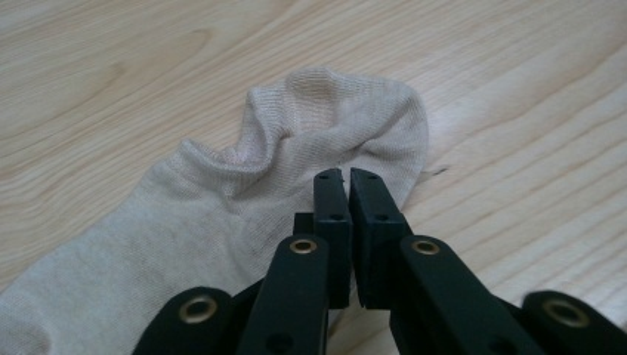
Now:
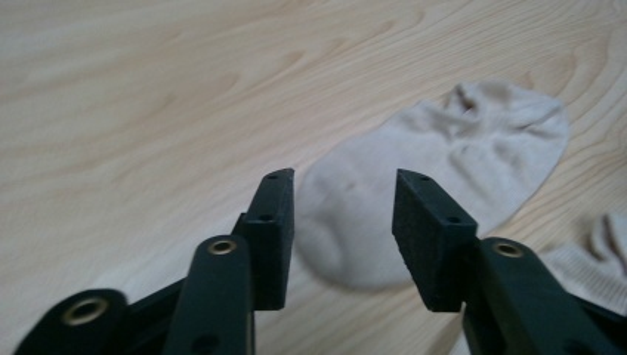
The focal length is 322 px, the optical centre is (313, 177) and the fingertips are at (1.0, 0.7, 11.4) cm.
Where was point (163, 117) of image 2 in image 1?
[109, 97]
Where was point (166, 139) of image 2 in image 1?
[112, 130]
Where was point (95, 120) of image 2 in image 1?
[20, 105]
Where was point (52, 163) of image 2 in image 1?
out of view
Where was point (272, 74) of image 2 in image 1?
[259, 26]
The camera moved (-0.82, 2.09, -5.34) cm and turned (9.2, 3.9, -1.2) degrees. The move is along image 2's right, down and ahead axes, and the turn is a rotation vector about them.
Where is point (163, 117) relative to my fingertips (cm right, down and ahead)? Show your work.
Match in image 1: (109, 97)
Lens distortion: small
Without the rotation = (109, 97) rotated by (-9.2, -3.9, 1.2) degrees = (84, 143)
Parallax in x = 84 - 163 = -79 px
Pixels from centre = 84 - 313 = -229 px
Depth = (focal length * move right - pixels from centre * move ahead) / parallax = (322 * (-0.82) - (-229) * (-5.34)) / (-79) = (-264.04 - 1222.86) / (-79) = -1486.9 / (-79) = 18.8 cm
Right of the camera = (x - centre x) * depth / focal length = (163 - 313) * 18.8 / 322 = -8.8 cm
Down from the camera = (y - centre y) * depth / focal length = (117 - 177) * 18.8 / 322 = -3.5 cm
From the fingertips = (right, down, depth) - fingertips = (-8.8, -3.5, 18.8) - (1.0, 0.7, 11.4) = (-9.8, -4.2, 7.4) cm
Would closing now pinch that exact spot? no
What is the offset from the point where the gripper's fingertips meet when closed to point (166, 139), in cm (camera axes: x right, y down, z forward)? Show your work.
Match in image 1: (112, 130)
Lens distortion: small
Without the rotation = (112, 130) rotated by (-9.2, -3.9, 1.2) degrees = (83, 177)
Parallax in x = 83 - 166 = -83 px
Pixels from centre = 83 - 313 = -230 px
Depth = (focal length * move right - pixels from centre * move ahead) / parallax = (322 * (-0.82) - (-230) * (-5.34)) / (-83) = (-264.04 - 1228.2) / (-83) = -1492.24 / (-83) = 18.0 cm
Right of the camera = (x - centre x) * depth / focal length = (166 - 313) * 18.0 / 322 = -8.2 cm
Down from the camera = (y - centre y) * depth / focal length = (139 - 177) * 18.0 / 322 = -2.1 cm
From the fingertips = (right, down, depth) - fingertips = (-8.2, -2.1, 18.0) - (1.0, 0.7, 11.4) = (-9.2, -2.8, 6.6) cm
Would closing now pinch that exact spot? no
